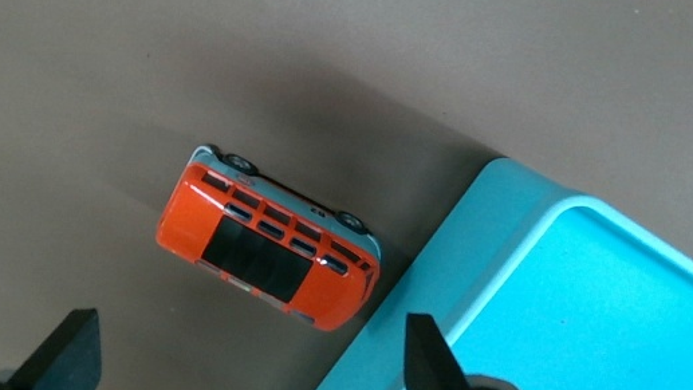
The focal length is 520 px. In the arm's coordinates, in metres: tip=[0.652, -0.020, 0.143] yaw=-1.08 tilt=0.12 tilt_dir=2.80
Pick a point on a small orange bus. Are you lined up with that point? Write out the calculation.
Small orange bus: at (268, 256)
Going straight down, the gripper lands at: (285, 217)
Error right in the picture ≈ -0.007 m
Error up in the picture ≈ -0.018 m
Picture right, in the arm's axes = (cos(yaw), sin(yaw)) = (cos(-1.08), sin(-1.08)) = (0.471, -0.882)
Picture up, in the arm's axes = (-sin(yaw), cos(yaw)) = (0.882, 0.471)
Move = error right × picture right + error up × picture up = -0.007 × (0.471, -0.882) + (-0.018) × (0.882, 0.471) = (-0.019, -0.002) m
Target = tip + move = (0.652, -0.020) + (-0.019, -0.002) = (0.633, -0.022) m
Distance to move = √((-0.019)² + (-0.002)²) = 0.019 m
Lined up (within 0.02 m)? 0.019 < 0.02, so yes
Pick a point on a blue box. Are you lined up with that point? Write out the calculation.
Blue box: at (558, 349)
Going straight down, the gripper lands at: (285, 217)
Error right in the picture ≈ 0.159 m
Error up in the picture ≈ -0.095 m
Picture right, in the arm's axes = (cos(yaw), sin(yaw)) = (cos(-1.08), sin(-1.08)) = (0.471, -0.882)
Picture up, in the arm's axes = (-sin(yaw), cos(yaw)) = (0.882, 0.471)
Move = error right × picture right + error up × picture up = 0.159 × (0.471, -0.882) + (-0.095) × (0.882, 0.471) = (-0.009, -0.185) m
Target = tip + move = (0.652, -0.020) + (-0.009, -0.185) = (0.643, -0.205) m
Distance to move = √((-0.009)² + (-0.185)²) = 0.185 m
Lined up (within 0.02 m)? 0.185 ≥ 0.02, so no
